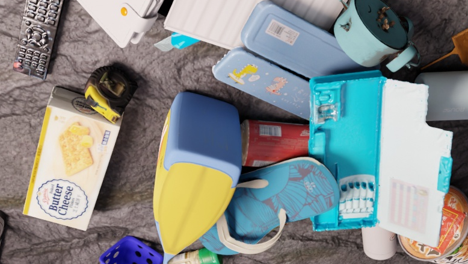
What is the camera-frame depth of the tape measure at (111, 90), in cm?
74.5
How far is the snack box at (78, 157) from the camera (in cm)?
82.5
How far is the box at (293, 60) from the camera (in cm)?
72.2
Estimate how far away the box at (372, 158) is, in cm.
72.5
